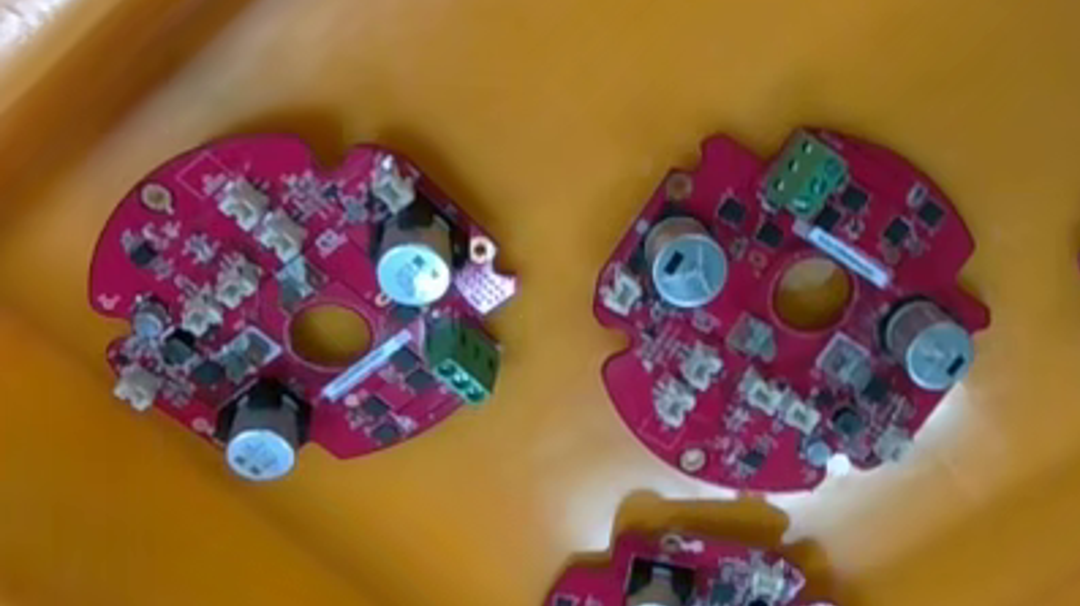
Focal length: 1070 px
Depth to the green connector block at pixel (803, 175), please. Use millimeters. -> ~228 millimeters
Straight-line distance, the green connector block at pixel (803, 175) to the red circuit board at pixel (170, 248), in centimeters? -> ~13.8 centimeters
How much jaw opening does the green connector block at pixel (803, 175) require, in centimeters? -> ~1.4 centimeters
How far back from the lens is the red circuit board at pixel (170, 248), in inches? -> ~9.1 inches
